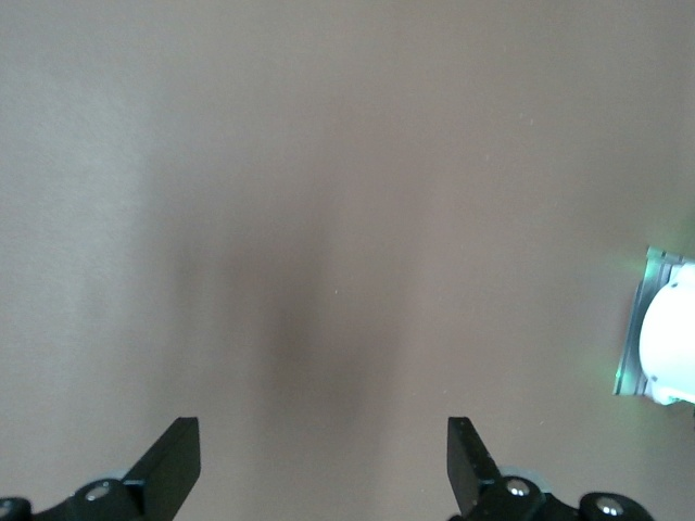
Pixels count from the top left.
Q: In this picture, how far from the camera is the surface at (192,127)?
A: Roughly 0.305 m.
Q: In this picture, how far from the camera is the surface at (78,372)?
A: Roughly 0.290 m.
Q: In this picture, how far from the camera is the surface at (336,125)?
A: Roughly 0.348 m.
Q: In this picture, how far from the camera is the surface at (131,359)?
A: Roughly 0.303 m.
